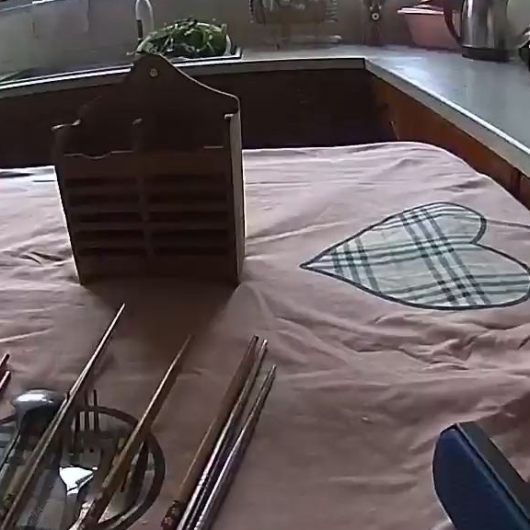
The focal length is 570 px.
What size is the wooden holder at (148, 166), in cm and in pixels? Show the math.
Physical span ~ 19.0 cm
Edge pixels: (149, 55), (149, 276)
Span in the image = 276 - 55 = 221 px
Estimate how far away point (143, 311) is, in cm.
43.4
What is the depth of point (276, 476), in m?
0.27
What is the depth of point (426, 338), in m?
0.36
